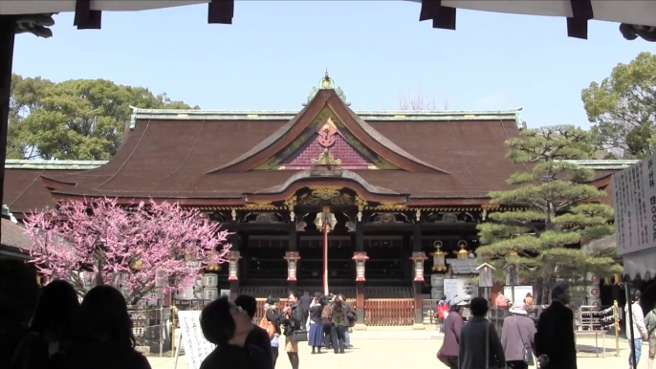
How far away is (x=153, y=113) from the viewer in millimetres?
29578

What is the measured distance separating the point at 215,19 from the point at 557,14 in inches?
68.7

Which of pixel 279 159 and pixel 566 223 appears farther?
pixel 279 159

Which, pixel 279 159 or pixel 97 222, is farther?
pixel 279 159

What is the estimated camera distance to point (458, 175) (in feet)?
82.2

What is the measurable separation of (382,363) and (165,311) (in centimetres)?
492

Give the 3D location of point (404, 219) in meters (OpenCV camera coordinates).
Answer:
(2.49, 1.14, 24.36)

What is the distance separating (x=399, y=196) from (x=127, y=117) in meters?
28.4

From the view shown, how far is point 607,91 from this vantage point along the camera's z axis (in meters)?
36.3

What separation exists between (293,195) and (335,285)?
12.9ft

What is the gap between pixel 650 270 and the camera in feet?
18.9

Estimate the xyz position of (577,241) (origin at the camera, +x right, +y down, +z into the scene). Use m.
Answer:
(5.62, 1.28, 16.78)

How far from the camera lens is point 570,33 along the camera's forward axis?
3.82 metres

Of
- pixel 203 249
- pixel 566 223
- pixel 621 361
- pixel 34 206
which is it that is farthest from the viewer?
pixel 34 206

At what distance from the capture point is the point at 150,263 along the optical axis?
17.0 meters

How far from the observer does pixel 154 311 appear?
1570cm

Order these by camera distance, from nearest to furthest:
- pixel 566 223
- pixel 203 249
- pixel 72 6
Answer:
pixel 72 6, pixel 566 223, pixel 203 249

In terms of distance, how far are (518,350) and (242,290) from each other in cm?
1742

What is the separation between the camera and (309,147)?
2530cm

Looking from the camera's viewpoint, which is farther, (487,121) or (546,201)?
(487,121)

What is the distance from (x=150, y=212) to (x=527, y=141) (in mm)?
11752

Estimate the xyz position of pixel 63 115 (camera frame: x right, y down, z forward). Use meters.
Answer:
(-15.14, -3.97, 42.59)

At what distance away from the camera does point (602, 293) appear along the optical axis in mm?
24812
